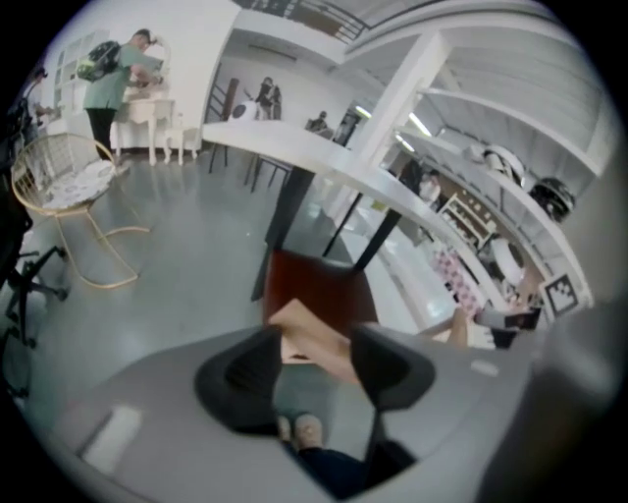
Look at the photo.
> Please tell me the depth of pixel [450, 218] as seen from the camera.
Options: 423 centimeters | 1661 centimeters | 838 centimeters
423 centimeters
> What is the depth value of pixel [331, 117]?
Options: 838 centimeters | 535 centimeters | 341 centimeters
341 centimeters
> At what distance from the camera does pixel [422, 308] appear?
Options: 129 centimeters | 73 centimeters
73 centimeters
> I want to know how far pixel [287, 267] is from the camera.
Options: 95 centimeters | 47 centimeters
47 centimeters
> For pixel [321, 184] and pixel [406, 248], whose distance to the camera is larger?
Options: pixel [321, 184] | pixel [406, 248]
pixel [321, 184]
> What depth does the camera see pixel [341, 254] at?
Options: 62 centimeters | 131 centimeters | 30 centimeters
131 centimeters
> Quick check: how far is pixel [450, 218] from pixel [341, 254]?
Options: 573 centimeters | 324 centimeters | 104 centimeters | 184 centimeters
573 centimeters
> If you measured straight from pixel [422, 308] to pixel [331, 117] with a ruler, what would you get?
Options: 504 centimeters | 94 centimeters | 165 centimeters | 288 centimeters
504 centimeters
